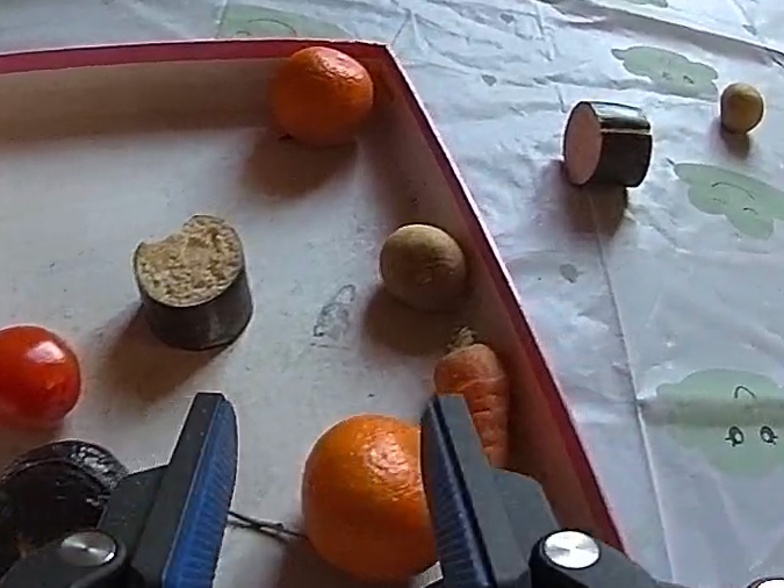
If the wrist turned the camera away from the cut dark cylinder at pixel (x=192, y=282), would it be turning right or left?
right
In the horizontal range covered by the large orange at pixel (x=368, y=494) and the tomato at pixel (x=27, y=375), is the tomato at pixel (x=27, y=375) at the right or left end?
left
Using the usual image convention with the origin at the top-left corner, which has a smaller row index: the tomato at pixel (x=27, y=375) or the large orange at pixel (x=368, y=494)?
the tomato
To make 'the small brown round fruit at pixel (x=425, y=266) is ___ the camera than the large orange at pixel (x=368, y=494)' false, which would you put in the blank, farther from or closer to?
closer to
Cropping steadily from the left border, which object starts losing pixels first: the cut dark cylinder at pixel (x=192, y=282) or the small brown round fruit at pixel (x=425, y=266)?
the cut dark cylinder
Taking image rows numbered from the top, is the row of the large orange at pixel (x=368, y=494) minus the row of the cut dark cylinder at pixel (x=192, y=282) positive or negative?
positive
